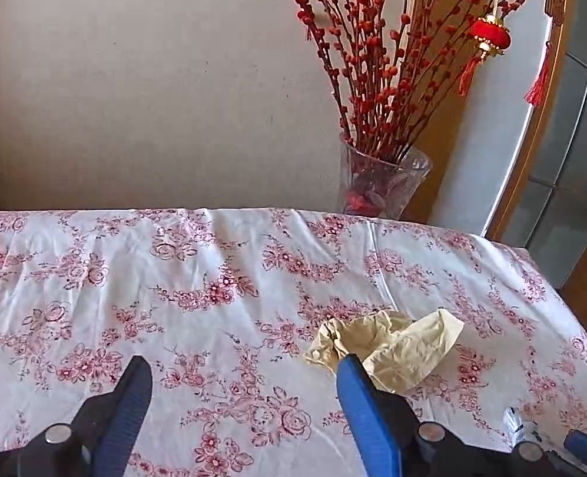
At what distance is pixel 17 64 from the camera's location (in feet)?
1.802

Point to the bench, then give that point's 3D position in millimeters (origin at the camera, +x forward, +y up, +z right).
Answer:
(13,314), at (195, -50, -196)

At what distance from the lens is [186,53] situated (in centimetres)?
61.5

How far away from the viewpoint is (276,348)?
0.224m

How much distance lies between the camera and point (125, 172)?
2.431 ft

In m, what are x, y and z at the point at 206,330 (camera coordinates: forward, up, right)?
(0.225, -0.060, -0.056)

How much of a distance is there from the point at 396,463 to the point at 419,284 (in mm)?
253

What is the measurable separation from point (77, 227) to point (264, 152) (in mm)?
524

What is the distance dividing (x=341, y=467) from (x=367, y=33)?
0.390 meters

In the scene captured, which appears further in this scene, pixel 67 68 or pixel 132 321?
pixel 67 68

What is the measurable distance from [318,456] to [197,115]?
0.673 meters

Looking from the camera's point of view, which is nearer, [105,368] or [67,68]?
[105,368]

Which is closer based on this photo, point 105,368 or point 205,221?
point 105,368

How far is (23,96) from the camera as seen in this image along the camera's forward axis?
59.3 centimetres

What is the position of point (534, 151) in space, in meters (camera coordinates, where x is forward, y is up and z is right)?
(0.754, 0.233, 0.619)

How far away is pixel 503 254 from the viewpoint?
1.143 ft

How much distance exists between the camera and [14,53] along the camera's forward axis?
53.3 centimetres

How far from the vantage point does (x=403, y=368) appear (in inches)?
7.80
